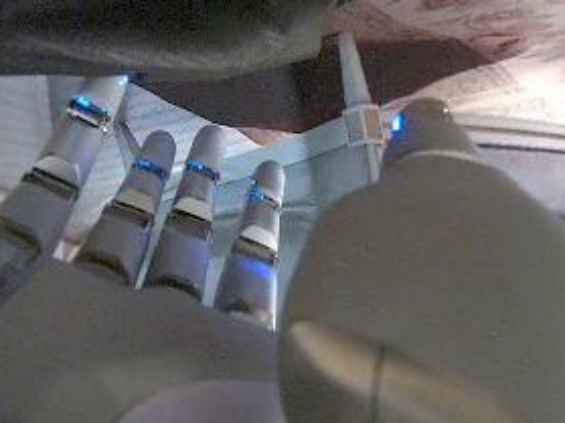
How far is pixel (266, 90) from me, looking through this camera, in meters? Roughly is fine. 0.37 meters.
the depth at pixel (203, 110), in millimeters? 373 millimeters.
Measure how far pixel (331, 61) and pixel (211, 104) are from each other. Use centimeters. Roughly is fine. 10 centimeters.
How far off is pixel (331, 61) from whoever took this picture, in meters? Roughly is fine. 0.36 meters.
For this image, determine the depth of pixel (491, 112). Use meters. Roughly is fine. 0.34 meters.
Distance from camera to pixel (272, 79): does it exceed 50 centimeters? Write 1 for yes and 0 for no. 0
